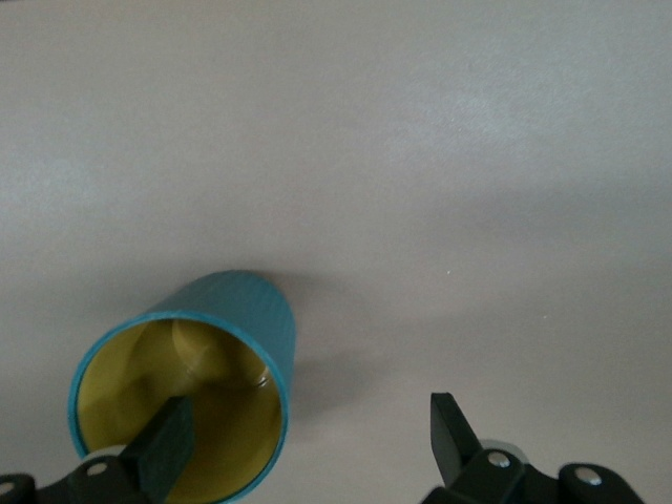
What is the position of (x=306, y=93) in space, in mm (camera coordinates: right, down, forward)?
(-18, -88, 224)

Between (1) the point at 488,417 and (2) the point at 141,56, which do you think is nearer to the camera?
(2) the point at 141,56

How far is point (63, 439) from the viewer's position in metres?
0.245

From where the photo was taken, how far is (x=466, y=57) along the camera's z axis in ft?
0.738

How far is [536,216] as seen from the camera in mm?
239

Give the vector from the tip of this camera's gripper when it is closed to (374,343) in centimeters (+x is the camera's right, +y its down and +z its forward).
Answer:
(3.2, -0.5, 8.1)

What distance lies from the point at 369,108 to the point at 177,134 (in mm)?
107

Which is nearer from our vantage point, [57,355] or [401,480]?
[57,355]

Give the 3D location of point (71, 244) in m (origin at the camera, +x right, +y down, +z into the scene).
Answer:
(-0.152, -0.005, 0.229)

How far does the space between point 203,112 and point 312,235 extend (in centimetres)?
9.0

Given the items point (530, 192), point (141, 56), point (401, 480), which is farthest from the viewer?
point (401, 480)

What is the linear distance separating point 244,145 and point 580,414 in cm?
26.6

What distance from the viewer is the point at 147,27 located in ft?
0.706

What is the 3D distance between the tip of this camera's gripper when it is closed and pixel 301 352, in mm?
81

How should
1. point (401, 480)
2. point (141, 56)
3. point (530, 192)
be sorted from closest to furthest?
point (141, 56), point (530, 192), point (401, 480)

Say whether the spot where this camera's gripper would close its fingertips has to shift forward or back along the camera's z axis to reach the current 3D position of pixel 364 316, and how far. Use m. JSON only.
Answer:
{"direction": "forward", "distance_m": 0.079}

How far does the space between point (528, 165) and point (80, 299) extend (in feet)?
0.891

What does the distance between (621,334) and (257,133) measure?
0.827 ft

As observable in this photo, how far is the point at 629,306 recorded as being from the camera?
0.819 feet

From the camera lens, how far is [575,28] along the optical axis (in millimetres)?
226

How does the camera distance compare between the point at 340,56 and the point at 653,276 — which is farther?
the point at 653,276

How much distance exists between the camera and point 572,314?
0.249 m

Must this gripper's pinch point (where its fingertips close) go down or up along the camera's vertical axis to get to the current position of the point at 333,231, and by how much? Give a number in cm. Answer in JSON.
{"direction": "up", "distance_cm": 7.2}

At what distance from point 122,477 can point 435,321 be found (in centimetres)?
18.4

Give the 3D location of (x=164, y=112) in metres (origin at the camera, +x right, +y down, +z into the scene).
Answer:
(-0.096, -0.077, 0.222)

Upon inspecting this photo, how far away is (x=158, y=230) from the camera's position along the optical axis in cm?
23.0

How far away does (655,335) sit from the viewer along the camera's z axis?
25.3 cm
